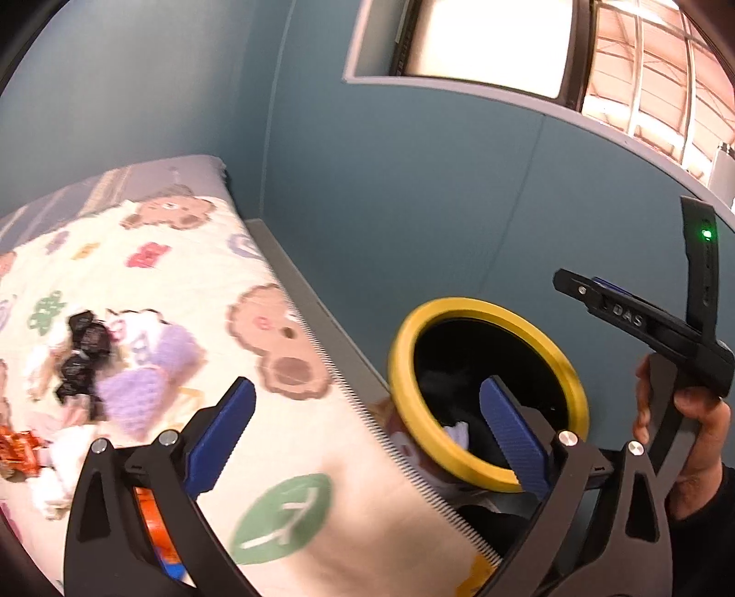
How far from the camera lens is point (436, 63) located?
2.102 feet

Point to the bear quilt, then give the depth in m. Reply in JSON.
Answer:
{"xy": [184, 276], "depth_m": 0.351}

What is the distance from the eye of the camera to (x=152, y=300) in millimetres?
303

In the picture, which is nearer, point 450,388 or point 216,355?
point 216,355

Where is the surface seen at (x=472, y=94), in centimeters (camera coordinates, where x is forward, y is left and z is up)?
(42.8, -20.7, 40.7)

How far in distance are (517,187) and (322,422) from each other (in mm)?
472

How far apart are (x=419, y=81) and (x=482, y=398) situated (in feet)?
2.285

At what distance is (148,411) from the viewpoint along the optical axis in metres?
0.183

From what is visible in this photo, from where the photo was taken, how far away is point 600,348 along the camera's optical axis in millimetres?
347

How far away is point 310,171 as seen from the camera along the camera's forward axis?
1.039m

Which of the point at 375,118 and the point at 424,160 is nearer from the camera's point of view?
the point at 424,160

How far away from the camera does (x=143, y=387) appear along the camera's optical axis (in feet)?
0.619

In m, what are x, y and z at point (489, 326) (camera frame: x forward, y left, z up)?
(0.394, -0.180, -0.043)

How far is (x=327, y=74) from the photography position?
0.799 m

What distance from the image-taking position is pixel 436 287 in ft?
2.115

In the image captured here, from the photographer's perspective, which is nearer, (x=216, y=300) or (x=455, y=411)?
(x=216, y=300)

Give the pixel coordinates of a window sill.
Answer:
[506, 97]

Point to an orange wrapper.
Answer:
(19, 450)

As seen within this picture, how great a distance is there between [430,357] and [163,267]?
1.415ft

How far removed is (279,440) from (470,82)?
0.893m
